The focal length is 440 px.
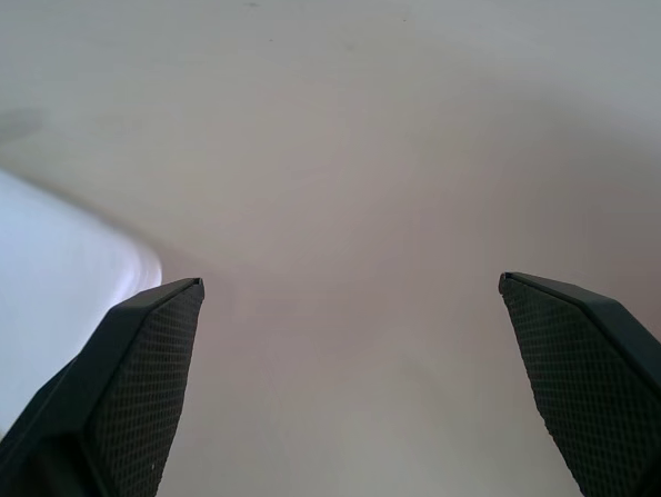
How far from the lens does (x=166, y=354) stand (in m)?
0.077

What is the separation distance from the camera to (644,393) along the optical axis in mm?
59

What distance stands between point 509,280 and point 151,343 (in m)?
0.075

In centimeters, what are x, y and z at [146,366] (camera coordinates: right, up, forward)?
(-2.9, -1.9, 6.9)

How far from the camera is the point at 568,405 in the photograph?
0.249 ft

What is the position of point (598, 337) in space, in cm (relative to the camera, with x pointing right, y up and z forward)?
(4.2, -1.4, 6.8)

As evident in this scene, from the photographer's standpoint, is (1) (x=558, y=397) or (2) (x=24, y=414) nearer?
(2) (x=24, y=414)

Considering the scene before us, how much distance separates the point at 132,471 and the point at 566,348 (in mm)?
74

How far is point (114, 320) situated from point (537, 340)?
3.07 inches

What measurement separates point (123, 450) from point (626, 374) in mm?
73

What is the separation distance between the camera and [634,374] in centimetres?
6.1

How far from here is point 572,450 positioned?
0.245 feet

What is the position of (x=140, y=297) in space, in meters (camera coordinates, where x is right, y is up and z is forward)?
(-0.035, -0.009, 0.081)

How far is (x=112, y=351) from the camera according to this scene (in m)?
0.063

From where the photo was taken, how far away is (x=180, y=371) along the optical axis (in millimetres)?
86

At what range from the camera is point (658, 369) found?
61 millimetres

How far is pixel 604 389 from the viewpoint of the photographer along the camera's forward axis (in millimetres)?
67

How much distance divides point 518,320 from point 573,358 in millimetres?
22

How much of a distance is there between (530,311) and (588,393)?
22 mm
